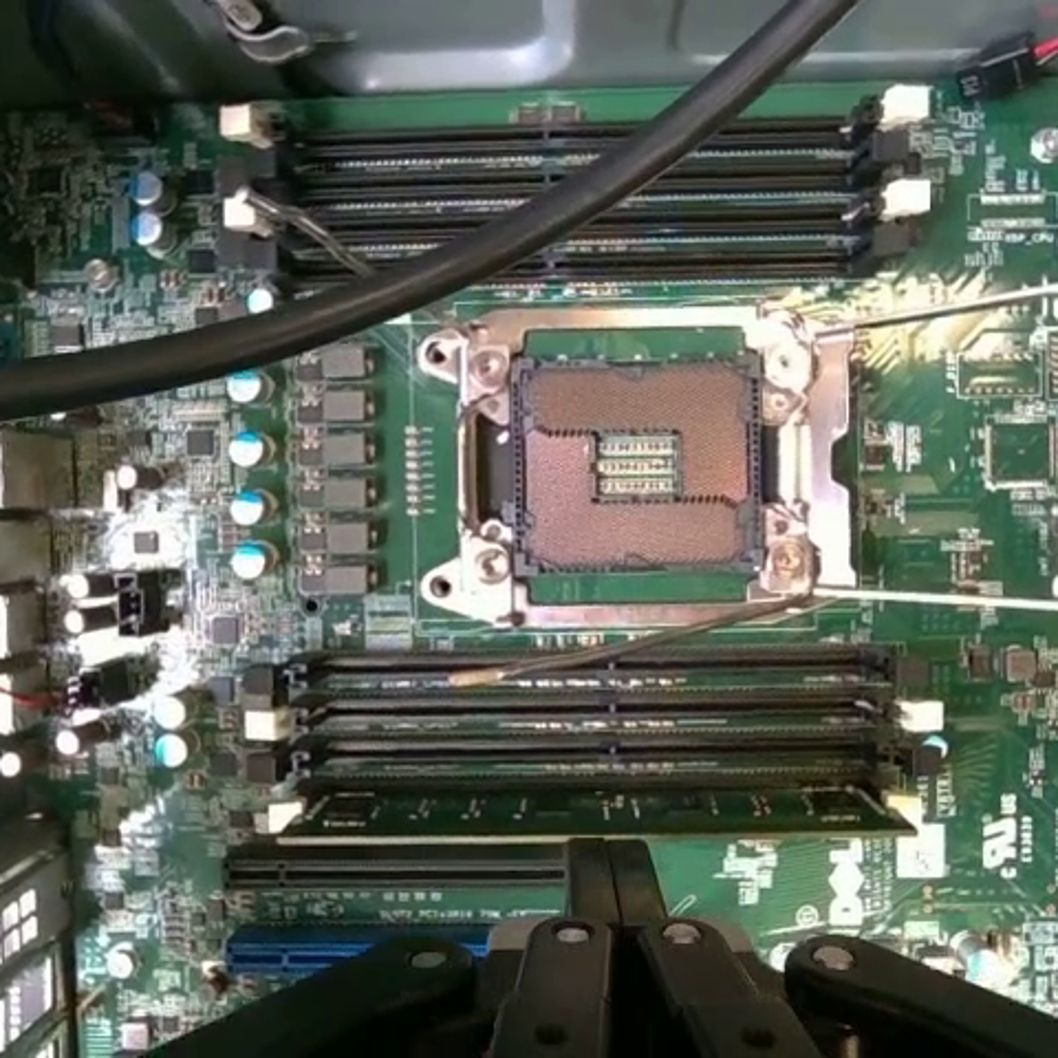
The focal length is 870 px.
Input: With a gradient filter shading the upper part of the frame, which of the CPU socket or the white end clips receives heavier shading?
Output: the CPU socket
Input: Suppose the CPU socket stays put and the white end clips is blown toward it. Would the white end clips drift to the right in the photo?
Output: yes
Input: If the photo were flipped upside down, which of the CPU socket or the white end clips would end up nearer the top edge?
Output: the white end clips
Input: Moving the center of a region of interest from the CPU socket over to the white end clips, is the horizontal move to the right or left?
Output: left
